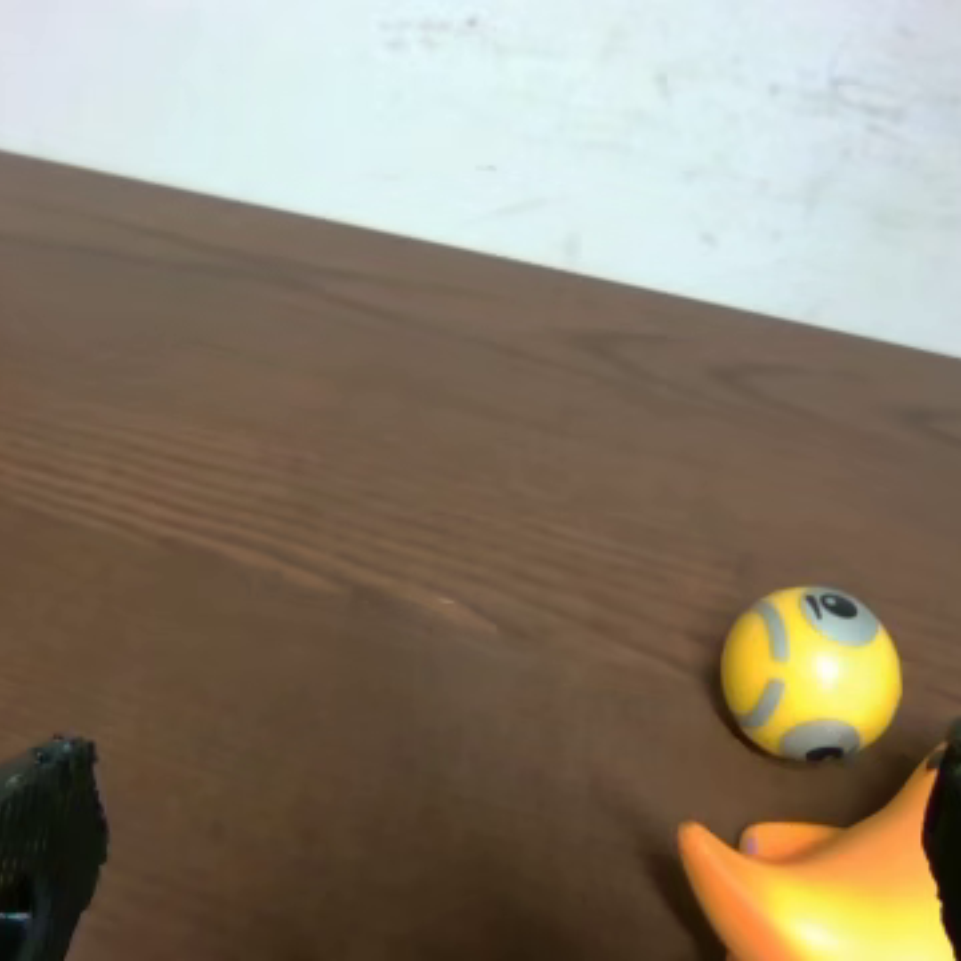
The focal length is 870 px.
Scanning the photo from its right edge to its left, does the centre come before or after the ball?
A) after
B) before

A) after

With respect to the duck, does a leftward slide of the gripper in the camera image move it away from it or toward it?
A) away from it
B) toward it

A) away from it

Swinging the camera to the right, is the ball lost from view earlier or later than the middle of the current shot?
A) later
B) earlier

A) later

